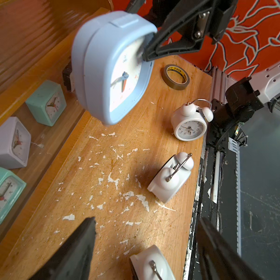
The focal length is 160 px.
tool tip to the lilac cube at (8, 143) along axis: 13.0 cm
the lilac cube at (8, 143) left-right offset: 19.1 cm to the left
